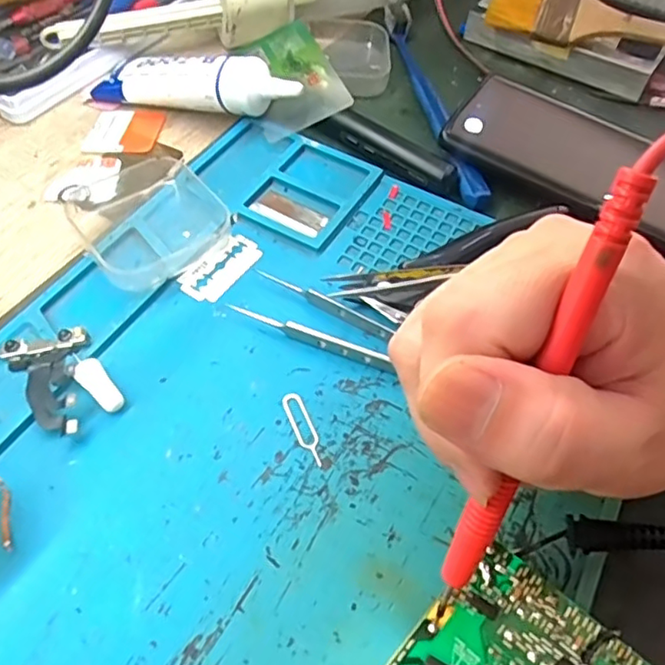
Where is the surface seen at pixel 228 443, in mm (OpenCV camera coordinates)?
(-40, 43, 229)

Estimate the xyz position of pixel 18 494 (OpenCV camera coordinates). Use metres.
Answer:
(-0.112, 0.058, 0.212)

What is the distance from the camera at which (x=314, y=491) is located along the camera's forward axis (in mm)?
220

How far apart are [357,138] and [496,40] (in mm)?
149

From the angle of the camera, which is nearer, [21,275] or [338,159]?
[21,275]

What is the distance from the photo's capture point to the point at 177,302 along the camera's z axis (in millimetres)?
266

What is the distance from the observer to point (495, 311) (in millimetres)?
128

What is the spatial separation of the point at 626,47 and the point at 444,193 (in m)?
0.169

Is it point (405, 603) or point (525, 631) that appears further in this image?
point (405, 603)

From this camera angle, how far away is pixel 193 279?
10.78 inches

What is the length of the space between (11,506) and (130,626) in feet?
0.203

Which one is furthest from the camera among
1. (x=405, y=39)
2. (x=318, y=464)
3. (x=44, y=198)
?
(x=405, y=39)

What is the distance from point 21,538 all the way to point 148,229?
0.479ft

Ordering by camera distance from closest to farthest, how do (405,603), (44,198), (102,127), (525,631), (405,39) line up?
(525,631) → (405,603) → (44,198) → (102,127) → (405,39)

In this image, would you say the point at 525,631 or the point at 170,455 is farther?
the point at 170,455

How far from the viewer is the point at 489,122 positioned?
0.352 meters

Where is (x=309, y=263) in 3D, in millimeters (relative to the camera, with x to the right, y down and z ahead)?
(-11, -33, 283)

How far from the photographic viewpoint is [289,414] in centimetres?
23.6

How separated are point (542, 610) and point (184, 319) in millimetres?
177

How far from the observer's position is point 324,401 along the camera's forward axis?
0.792 feet

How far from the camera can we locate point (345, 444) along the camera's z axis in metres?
0.231

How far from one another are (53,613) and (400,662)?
11.2cm

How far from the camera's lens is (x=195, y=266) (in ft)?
0.913
